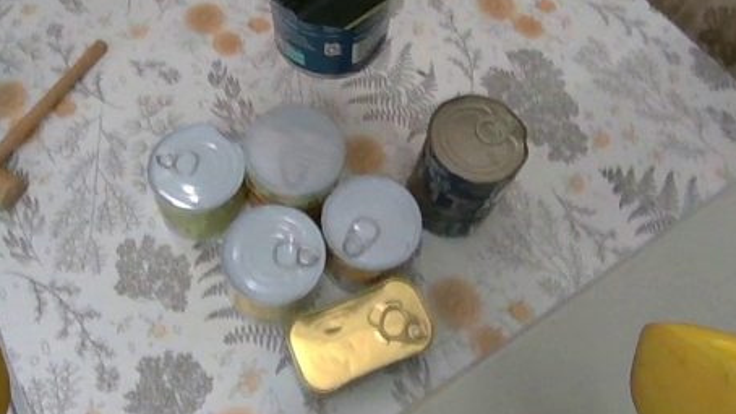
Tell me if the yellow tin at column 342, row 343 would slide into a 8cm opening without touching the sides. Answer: yes
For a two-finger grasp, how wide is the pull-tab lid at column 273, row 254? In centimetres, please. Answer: 7.3cm
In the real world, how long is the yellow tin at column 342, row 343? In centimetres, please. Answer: 9.9cm
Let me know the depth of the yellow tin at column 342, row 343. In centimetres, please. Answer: 43.1cm
